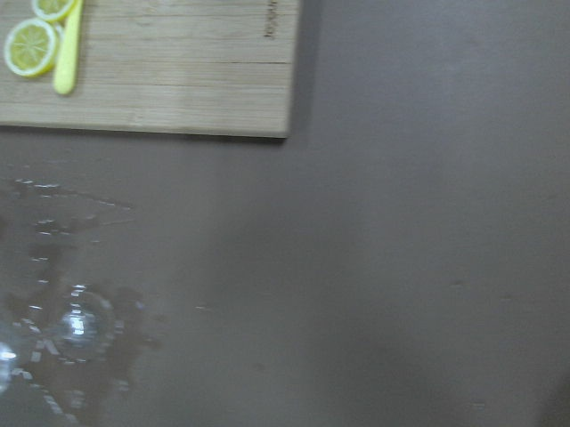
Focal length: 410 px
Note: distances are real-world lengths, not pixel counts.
Pixel (352, 210) and pixel (157, 142) are 20.0 centimeters apart.
Pixel (496, 283) appears at a camera distance of 34.0 centimeters.
Looking through the camera, pixel (319, 405) is about 36.0 centimeters away.
